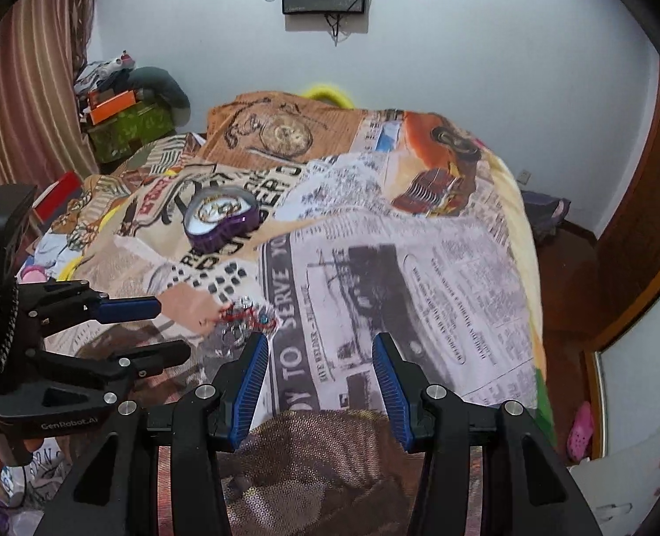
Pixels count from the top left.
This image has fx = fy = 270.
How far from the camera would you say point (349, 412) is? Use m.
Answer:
Approx. 0.152 metres
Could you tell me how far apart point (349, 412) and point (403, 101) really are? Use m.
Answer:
Approx. 1.453 metres
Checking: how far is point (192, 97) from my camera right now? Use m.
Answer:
Approx. 1.302 metres
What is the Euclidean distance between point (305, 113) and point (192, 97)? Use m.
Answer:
Approx. 1.219 metres
